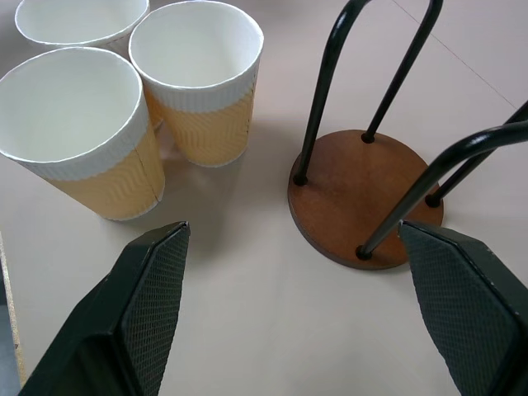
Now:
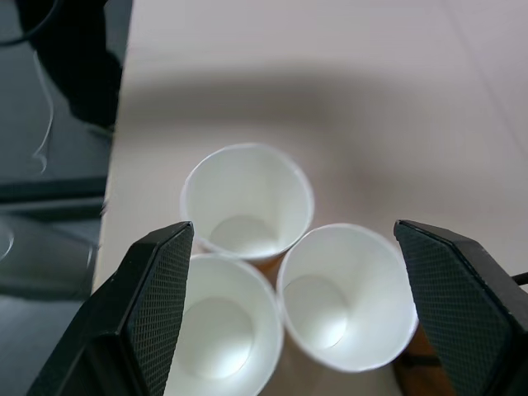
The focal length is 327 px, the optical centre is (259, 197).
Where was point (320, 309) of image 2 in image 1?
hidden
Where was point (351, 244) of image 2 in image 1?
[211, 24]
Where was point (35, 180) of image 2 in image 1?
out of view
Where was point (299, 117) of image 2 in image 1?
out of view
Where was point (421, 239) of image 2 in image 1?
on the gripper
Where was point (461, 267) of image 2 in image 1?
on the gripper
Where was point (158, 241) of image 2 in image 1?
on the gripper
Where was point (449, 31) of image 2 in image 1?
out of view
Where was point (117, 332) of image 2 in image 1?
on the gripper
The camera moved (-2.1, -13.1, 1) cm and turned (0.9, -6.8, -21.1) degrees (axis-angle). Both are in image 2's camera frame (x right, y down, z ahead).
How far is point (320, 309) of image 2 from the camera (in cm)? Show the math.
Same point in image 1: hidden, so can't triangulate
Estimated depth ≈ 23.4 cm
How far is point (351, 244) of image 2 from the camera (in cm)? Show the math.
Same point in image 1: (211, 24)
Lens distortion: small
Corrected for the turn = (211, 24) rotated by (-0.9, 6.8, 21.1) degrees = (313, 32)
Disparity in y = 32 - 244 = -212 px
Pixels from centre = 32 - 197 = -165 px
Depth = (focal length · move down - pixels from centre · move ahead) / disparity = (327 · (-13.1) - (-165) · 1) / (-212) = (-4283.7 - (-165)) / (-212) = -4118.7 / (-212) = 19.4 cm
